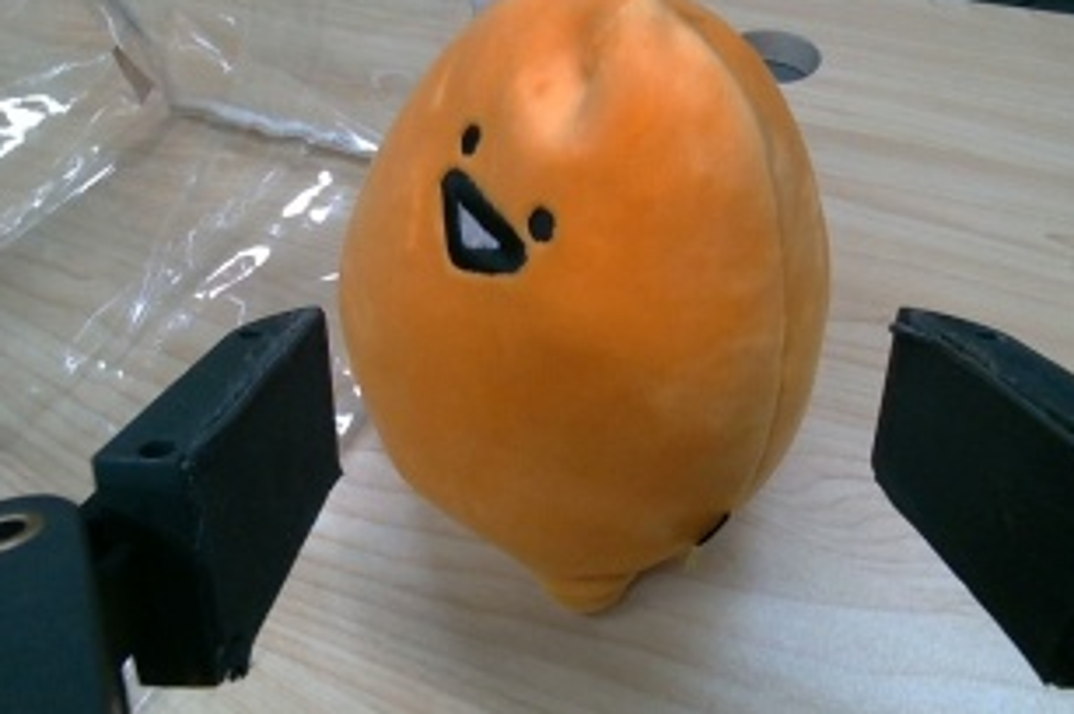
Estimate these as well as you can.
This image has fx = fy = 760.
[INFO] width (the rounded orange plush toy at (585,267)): 10.7 cm
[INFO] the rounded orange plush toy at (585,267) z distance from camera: 13.2 cm
